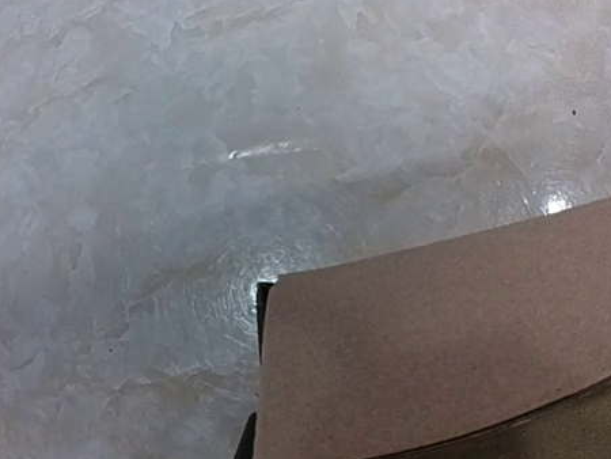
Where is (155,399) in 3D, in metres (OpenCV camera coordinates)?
(-0.066, 0.078, 0.201)

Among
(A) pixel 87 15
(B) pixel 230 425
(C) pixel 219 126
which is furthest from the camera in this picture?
(A) pixel 87 15

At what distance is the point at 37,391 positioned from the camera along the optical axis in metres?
0.20

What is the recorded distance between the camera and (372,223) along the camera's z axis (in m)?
0.22

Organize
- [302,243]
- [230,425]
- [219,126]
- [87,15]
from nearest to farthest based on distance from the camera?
[230,425] → [302,243] → [219,126] → [87,15]

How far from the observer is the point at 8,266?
8.85 inches

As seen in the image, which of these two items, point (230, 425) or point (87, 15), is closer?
point (230, 425)

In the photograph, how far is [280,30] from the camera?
255 mm

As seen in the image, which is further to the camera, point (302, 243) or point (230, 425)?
point (302, 243)

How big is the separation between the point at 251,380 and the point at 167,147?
0.12m

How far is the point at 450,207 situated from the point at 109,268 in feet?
0.54

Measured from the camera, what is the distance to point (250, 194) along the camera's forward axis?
0.743 feet

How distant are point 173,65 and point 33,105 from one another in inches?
3.70

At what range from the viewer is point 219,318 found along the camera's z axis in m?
0.21

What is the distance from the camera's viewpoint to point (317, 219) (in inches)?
8.68

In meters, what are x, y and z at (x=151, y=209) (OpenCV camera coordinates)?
(-0.076, -0.009, 0.228)

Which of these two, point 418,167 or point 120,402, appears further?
point 418,167

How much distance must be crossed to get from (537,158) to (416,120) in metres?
0.07

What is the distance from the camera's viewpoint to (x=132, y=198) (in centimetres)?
23.1

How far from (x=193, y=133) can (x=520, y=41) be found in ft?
0.63

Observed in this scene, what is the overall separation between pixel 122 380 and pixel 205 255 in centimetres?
7.1

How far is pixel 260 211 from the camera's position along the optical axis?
8.81 inches

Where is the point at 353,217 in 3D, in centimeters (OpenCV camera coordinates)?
(2.2, -0.5, 22.0)
